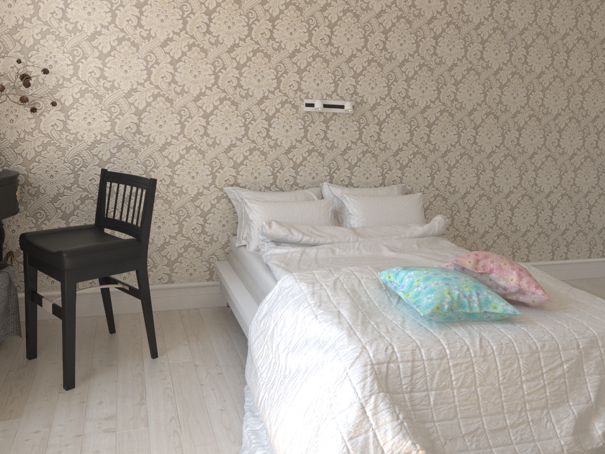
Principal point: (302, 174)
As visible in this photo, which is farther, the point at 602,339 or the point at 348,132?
the point at 348,132

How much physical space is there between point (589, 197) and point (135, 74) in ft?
11.2

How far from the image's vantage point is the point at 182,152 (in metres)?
2.98

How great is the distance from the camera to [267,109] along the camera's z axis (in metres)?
3.11

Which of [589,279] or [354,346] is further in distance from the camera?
[589,279]

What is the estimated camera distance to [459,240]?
368 centimetres

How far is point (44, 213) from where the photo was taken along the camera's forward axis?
9.13 ft

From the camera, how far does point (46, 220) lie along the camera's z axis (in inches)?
110

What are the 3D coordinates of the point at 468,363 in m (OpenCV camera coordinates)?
(0.50, 0.56, 1.56)

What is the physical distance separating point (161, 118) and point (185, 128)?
144 mm

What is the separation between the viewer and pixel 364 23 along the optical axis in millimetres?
3248

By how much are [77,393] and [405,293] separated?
1392 millimetres

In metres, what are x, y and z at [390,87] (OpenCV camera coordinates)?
(0.57, -0.56, 3.36)

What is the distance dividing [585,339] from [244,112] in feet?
6.79

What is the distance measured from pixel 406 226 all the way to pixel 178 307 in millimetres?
1410

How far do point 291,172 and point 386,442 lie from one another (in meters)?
2.03

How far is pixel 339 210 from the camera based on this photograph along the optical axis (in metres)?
3.16

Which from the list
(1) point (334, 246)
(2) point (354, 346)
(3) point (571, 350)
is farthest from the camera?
(1) point (334, 246)

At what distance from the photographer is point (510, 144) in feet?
12.2

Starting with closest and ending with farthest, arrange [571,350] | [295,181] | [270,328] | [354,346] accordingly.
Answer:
1. [354,346]
2. [571,350]
3. [270,328]
4. [295,181]

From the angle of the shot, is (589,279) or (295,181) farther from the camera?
(589,279)

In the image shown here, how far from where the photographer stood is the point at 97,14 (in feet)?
9.03

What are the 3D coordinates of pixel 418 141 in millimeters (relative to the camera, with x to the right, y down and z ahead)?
(774, -219, 3474)
